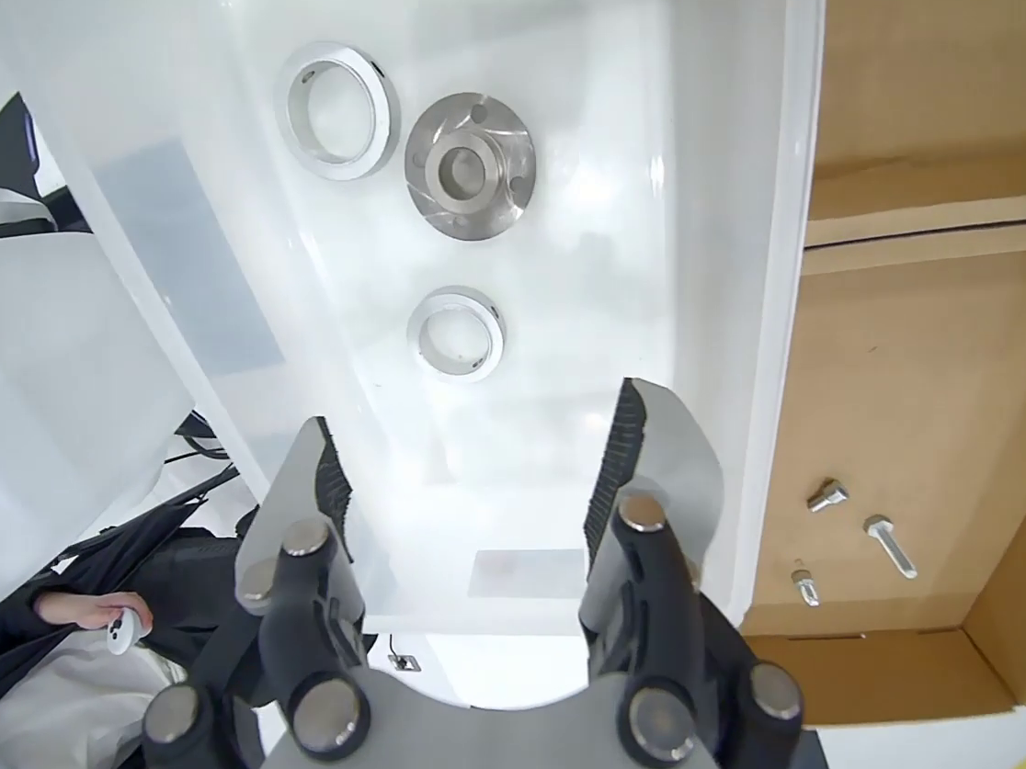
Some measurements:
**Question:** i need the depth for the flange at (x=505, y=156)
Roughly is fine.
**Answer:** ~17 centimeters.

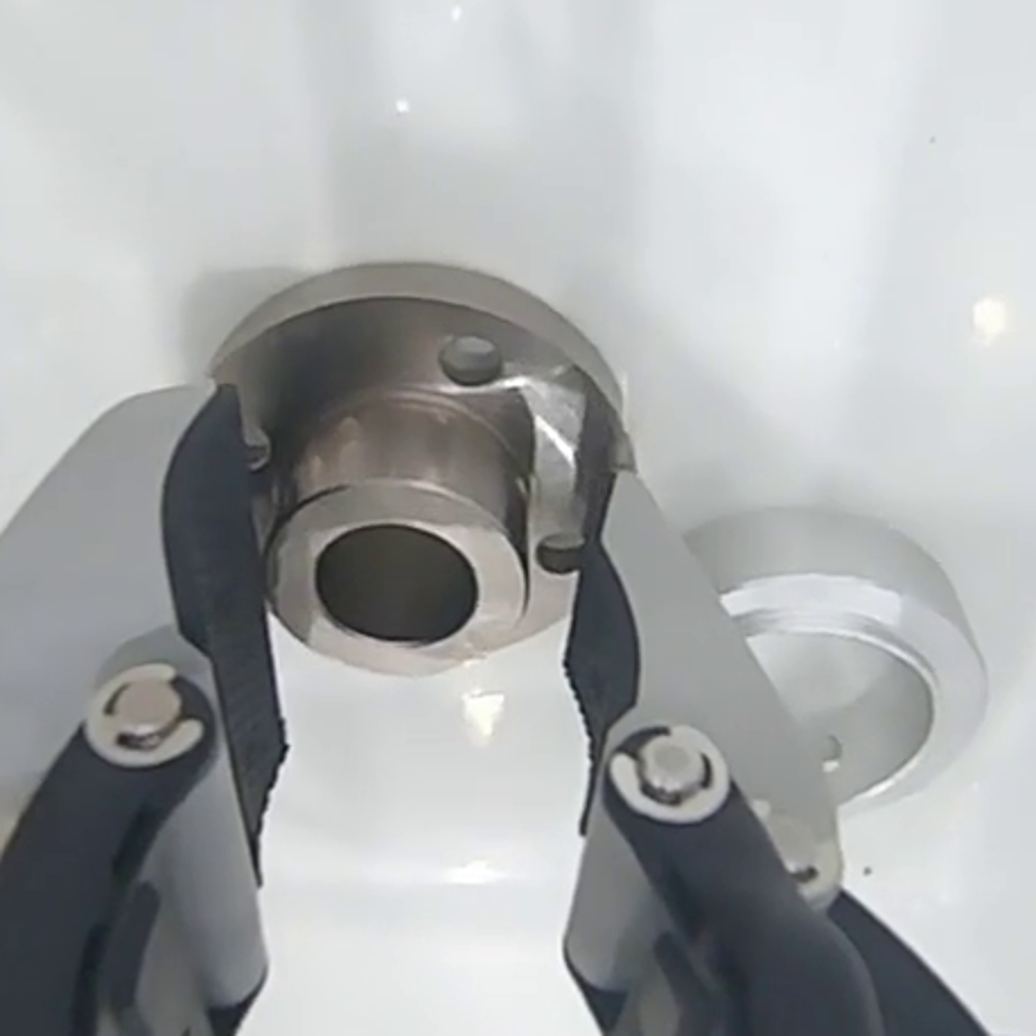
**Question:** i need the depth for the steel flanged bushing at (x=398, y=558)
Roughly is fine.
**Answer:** ~12 centimeters.

